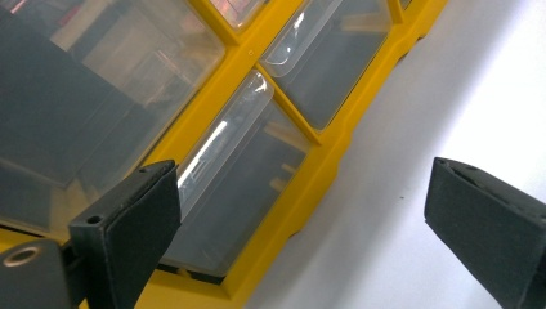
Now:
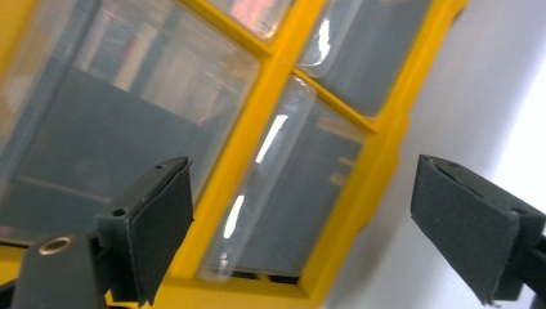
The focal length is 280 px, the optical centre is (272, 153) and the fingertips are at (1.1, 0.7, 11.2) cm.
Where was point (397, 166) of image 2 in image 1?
[334, 180]
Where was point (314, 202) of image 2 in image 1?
[251, 204]
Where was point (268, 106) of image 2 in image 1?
[224, 95]
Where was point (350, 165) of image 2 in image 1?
[291, 172]
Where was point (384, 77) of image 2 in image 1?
[335, 95]
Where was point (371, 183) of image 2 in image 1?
[308, 192]
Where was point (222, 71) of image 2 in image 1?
[181, 51]
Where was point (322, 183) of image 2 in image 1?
[261, 186]
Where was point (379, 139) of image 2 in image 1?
[322, 152]
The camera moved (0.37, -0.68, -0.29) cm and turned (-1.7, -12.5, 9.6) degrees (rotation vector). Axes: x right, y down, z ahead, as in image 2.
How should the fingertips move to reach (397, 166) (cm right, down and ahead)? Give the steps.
Same point in image 1: (334, 180)
Lens distortion: small
Without the rotation = (334, 180) rotated by (1.7, 12.5, -9.6) degrees = (405, 157)
Parallax in y = 157 - 166 = -9 px, too small to triangulate
Depth ~ 19.4 cm
Right of the camera = (x - centre x) * depth / focal length = (397 - 272) * 19.4 / 280 = 8.7 cm
Down from the camera = (y - centre y) * depth / focal length = (166 - 153) * 19.4 / 280 = 0.9 cm
From the fingertips = (right, down, depth) - fingertips = (8.7, 0.9, 19.4) - (1.1, 0.7, 11.2) = (7.6, 0.2, 8.2) cm
Between the fingers? no
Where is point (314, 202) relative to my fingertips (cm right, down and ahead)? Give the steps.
Same point in image 1: (251, 204)
Lens distortion: small
Without the rotation = (251, 204) rotated by (1.7, 12.5, -9.6) degrees = (320, 194)
Parallax in y = 194 - 202 = -8 px, too small to triangulate
Depth ~ 18.3 cm
Right of the camera = (x - centre x) * depth / focal length = (314 - 272) * 18.3 / 280 = 2.7 cm
Down from the camera = (y - centre y) * depth / focal length = (202 - 153) * 18.3 / 280 = 3.2 cm
From the fingertips = (right, down, depth) - fingertips = (2.7, 3.2, 18.3) - (1.1, 0.7, 11.2) = (1.6, 2.5, 7.1) cm
Between the fingers? no
